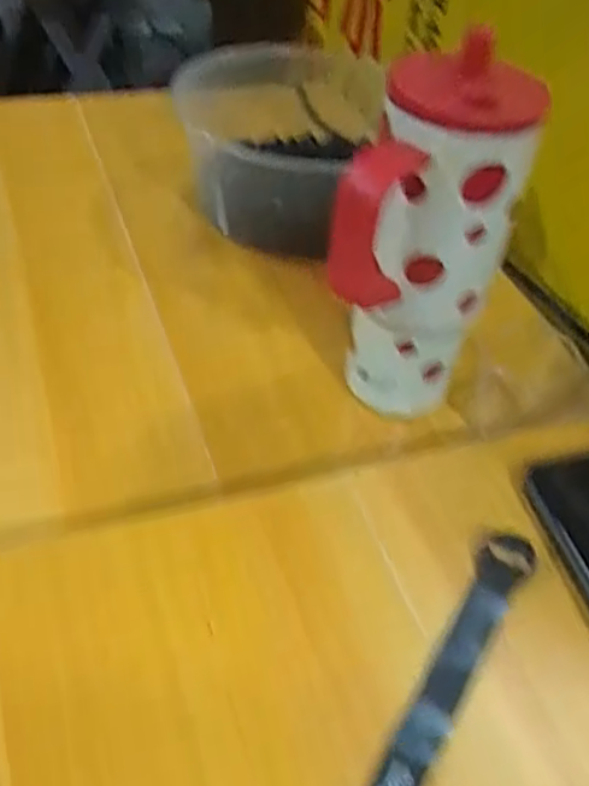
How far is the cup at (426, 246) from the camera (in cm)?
47.8
